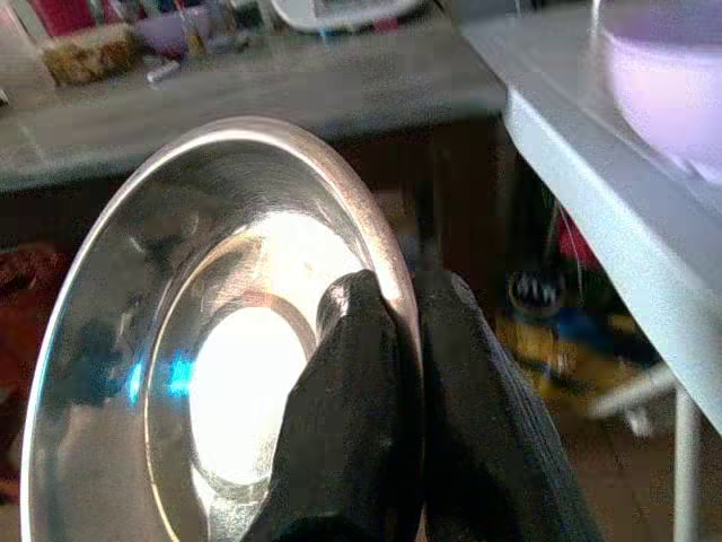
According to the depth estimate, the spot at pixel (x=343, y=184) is 3.8 inches from the camera.
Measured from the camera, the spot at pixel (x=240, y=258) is 6.2 inches away.
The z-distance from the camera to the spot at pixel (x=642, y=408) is 28.1 inches.
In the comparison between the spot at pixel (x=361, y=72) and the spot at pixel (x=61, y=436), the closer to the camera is the spot at pixel (x=61, y=436).
